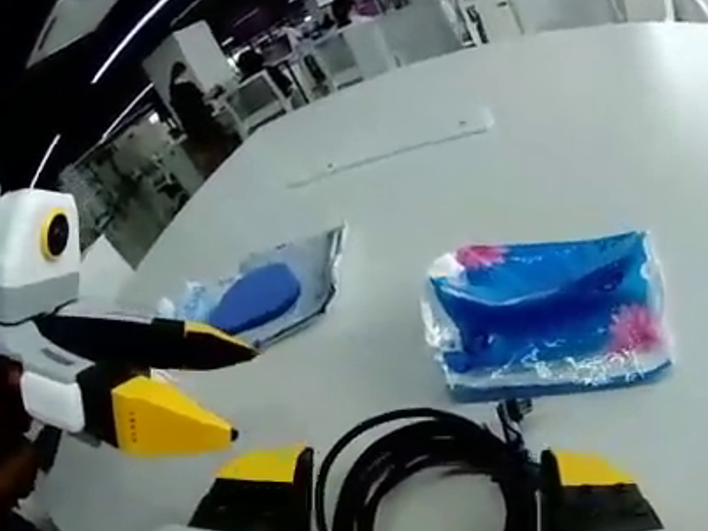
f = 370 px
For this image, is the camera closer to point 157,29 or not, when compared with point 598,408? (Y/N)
N.
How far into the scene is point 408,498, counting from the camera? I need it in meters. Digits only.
0.162
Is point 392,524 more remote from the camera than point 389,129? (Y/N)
N.
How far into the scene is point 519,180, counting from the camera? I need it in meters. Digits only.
0.311
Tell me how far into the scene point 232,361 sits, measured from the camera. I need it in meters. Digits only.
0.220
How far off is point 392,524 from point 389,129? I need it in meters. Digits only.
0.534
